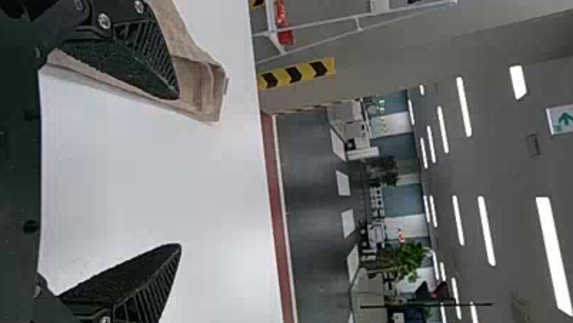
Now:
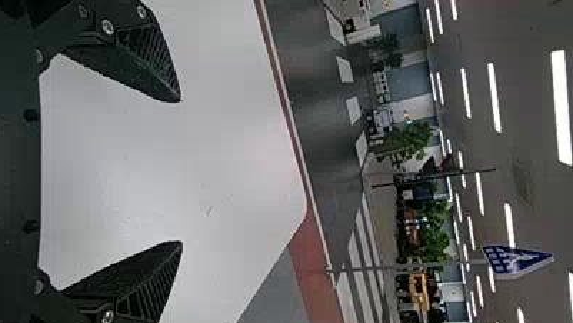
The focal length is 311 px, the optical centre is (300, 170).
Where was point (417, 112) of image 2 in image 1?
[411, 230]
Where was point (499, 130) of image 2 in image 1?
[493, 263]
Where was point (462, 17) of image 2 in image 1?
[452, 152]
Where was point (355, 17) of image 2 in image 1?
[356, 138]
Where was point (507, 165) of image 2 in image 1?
[504, 302]
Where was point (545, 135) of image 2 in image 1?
[540, 277]
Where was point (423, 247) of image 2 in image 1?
out of view
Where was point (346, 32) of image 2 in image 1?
[347, 149]
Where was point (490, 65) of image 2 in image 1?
[481, 197]
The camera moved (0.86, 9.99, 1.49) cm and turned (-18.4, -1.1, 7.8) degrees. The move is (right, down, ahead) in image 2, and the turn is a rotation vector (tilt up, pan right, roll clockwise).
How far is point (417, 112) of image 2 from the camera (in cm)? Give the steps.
In image 1: (411, 230)
Lens distortion: small
Without the rotation = (411, 230) rotated by (18.4, 1.1, -7.8) degrees = (418, 113)
Parallax in x = 418 − 417 = 1 px, too small to triangulate
Estimated depth ≈ 1316.0 cm
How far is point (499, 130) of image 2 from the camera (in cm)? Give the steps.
In image 1: (493, 263)
Lens distortion: small
Without the rotation = (493, 263) rotated by (18.4, 1.1, -7.8) degrees = (500, 135)
Parallax in y = 135 − 130 = 5 px, too small to triangulate
Estimated depth ≈ 565.2 cm
